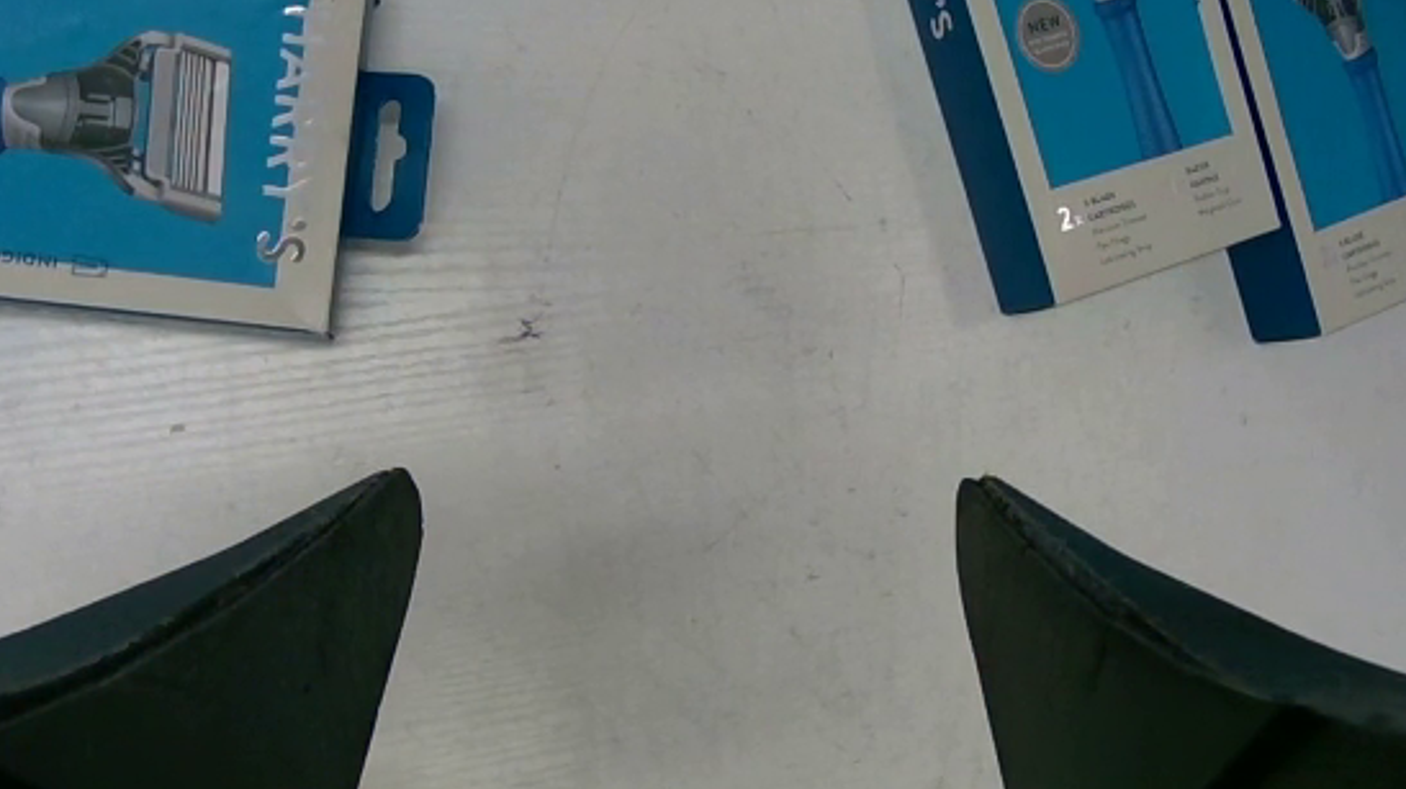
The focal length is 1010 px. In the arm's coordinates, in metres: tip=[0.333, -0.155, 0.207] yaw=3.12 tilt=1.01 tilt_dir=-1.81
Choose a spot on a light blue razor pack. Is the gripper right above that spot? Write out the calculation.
Light blue razor pack: at (145, 114)
Spot straight below the gripper: (520, 475)
Error right in the image ≈ -0.109 m
Error up in the image ≈ 0.096 m
Image right, in the arm's axes = (cos(yaw), sin(yaw)) = (cos(3.12), sin(3.12)) = (-1.000, 0.022)
Image up, in the arm's axes = (-sin(yaw), cos(yaw)) = (-0.022, -1.000)
Move = error right · image right + error up · image up = -0.109 · (-1.000, 0.022) + 0.096 · (-0.022, -1.000) = (0.107, -0.098) m
New position = tip + move = (0.333, -0.155) + (0.107, -0.098) = (0.440, -0.253) m
Distance to move = √(0.107² + (-0.098)²) = 0.145 m
Lined up (within 0.02 m)? 0.145 ≥ 0.02, so no
